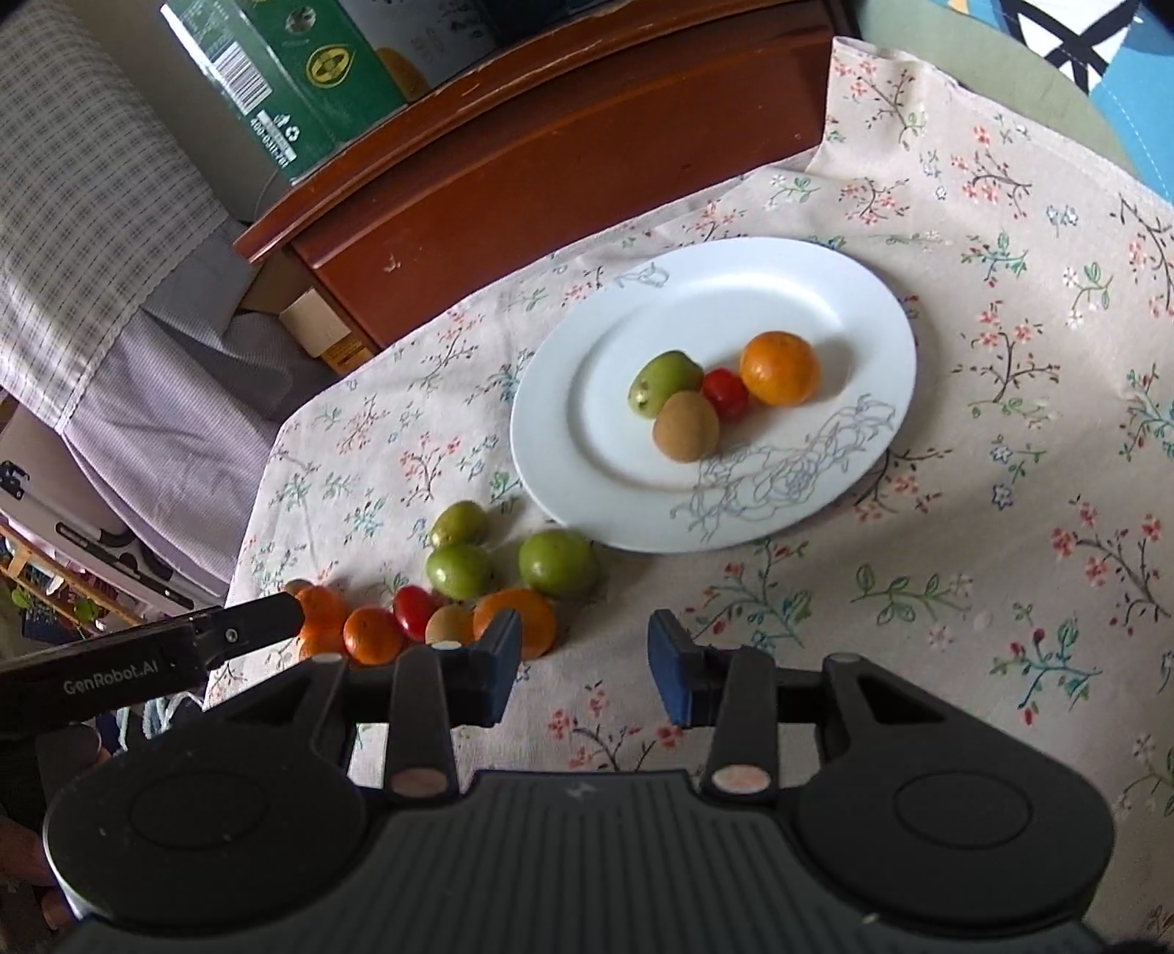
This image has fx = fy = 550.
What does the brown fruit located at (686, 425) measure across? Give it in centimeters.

2.8 centimeters

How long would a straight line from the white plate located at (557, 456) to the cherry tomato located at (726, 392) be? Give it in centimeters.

8.6 centimeters

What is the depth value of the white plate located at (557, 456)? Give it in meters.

0.264 meters

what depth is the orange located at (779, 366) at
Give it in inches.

8.3 inches

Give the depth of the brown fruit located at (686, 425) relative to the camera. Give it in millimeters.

220 millimeters

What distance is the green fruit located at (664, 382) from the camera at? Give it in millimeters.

236 millimeters

